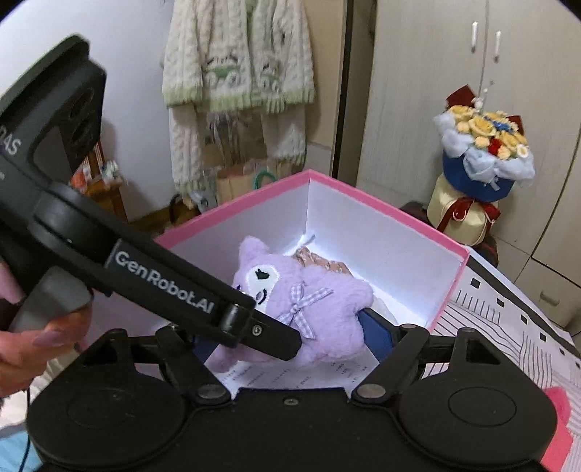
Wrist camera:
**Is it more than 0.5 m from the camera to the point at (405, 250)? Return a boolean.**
False

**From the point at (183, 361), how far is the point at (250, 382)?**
18.2 cm

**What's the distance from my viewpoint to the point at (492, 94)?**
51.1 cm

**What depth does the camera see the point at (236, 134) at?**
133.9 cm

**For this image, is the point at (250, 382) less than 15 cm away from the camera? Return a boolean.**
False

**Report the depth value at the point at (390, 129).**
78.5 cm

